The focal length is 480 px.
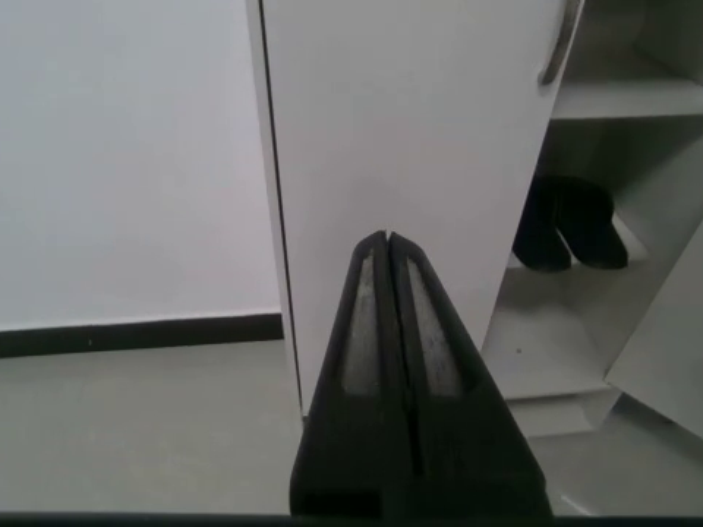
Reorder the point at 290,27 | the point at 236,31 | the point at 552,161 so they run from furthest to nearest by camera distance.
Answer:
the point at 552,161 > the point at 236,31 > the point at 290,27

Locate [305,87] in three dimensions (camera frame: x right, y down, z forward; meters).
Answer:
(-0.030, -0.115, 0.315)

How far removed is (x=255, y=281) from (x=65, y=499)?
0.384 metres

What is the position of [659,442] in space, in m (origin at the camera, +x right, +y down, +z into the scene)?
(0.458, 0.267, 0.708)

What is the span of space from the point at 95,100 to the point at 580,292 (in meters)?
0.681

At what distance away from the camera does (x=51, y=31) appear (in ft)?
1.622

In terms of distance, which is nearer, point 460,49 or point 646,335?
point 460,49

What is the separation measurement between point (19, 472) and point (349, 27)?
72.3 centimetres

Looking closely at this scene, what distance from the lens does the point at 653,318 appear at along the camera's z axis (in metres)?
0.530

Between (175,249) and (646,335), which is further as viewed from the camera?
(175,249)

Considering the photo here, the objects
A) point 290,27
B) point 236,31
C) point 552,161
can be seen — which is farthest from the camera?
point 552,161

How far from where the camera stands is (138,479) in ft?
2.117

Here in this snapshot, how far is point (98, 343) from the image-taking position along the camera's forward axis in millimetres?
773

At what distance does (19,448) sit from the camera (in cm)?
67.6

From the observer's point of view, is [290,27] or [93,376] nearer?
[290,27]

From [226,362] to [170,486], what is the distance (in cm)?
20.4

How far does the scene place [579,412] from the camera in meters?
0.712

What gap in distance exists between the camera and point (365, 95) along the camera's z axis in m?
0.325

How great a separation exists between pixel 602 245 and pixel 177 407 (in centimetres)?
62.4

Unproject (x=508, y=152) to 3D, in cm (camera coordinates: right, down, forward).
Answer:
(12.1, -8.5, 37.2)

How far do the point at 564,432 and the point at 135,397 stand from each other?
0.647m

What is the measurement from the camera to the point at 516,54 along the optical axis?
323 millimetres

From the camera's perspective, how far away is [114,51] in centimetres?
51.2
